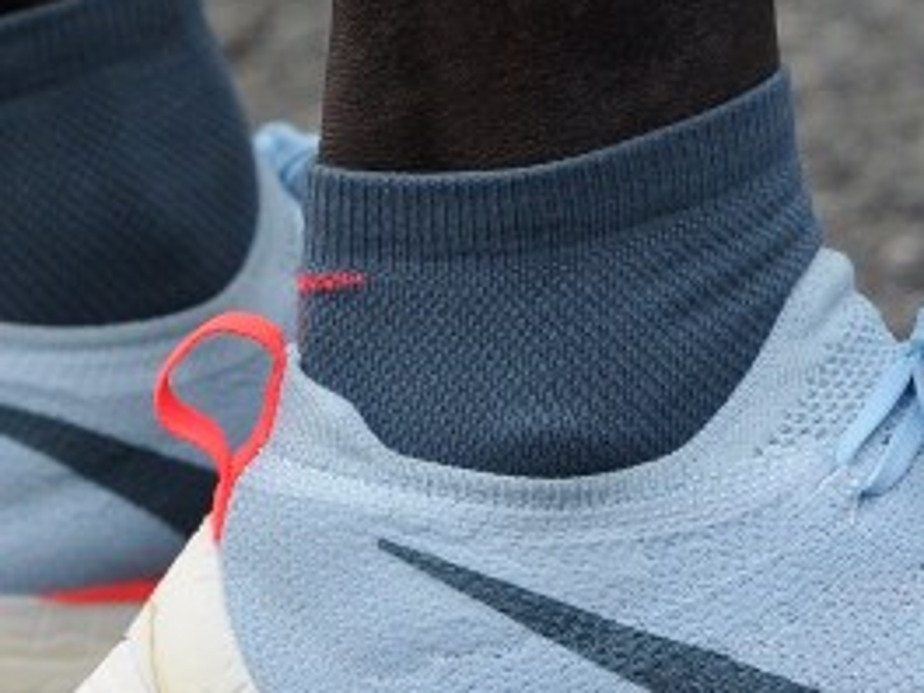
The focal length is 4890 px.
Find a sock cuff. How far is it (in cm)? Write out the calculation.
Location: (558, 190)
Endpoints: (309, 239), (796, 145)
Span in pixels = √((796 - 309)² + (239 - 145)²) = 496 px
Actual span ≈ 7.8 cm
Distance = focal length × actual span / span in pixels = 4890 × 7.8 / 496 = 76.9 cm
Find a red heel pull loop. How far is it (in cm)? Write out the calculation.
Location: (211, 428)
Endpoints: (215, 537), (236, 316)
Span in pixels = √((236 - 215)² + (537 - 316)²) = 222 px
Actual span ≈ 3.7 cm
Distance = focal length × actual span / span in pixels = 4890 × 3.7 / 222 = 81.5 cm
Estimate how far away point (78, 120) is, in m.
0.886
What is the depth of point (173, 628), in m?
0.796
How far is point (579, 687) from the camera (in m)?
0.781
